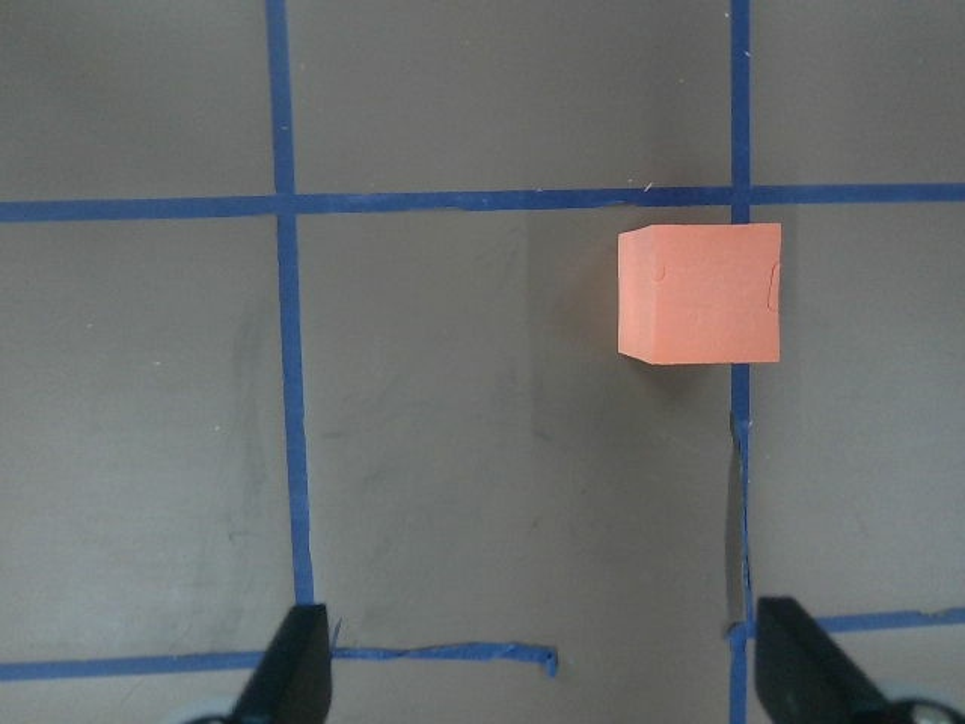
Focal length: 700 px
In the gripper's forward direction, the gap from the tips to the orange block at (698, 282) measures 0.157 metres.
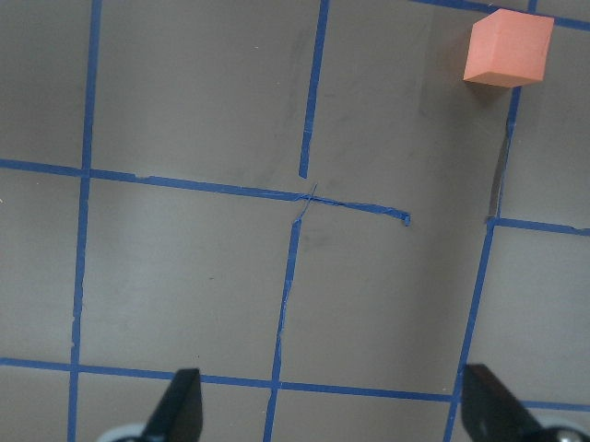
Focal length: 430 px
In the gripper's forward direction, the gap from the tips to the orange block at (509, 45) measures 0.295 metres.
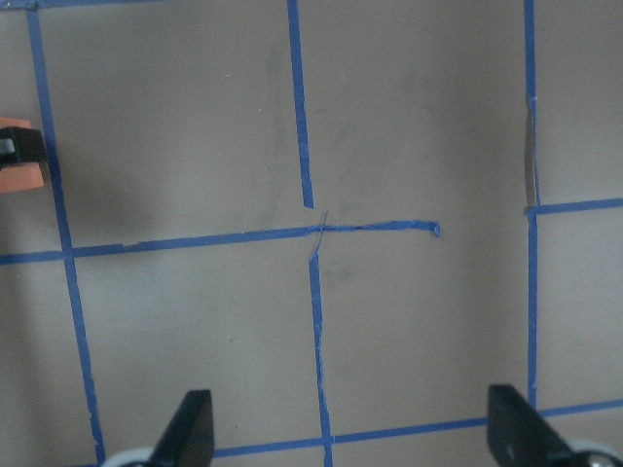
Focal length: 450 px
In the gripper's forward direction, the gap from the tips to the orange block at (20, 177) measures 0.238 metres.
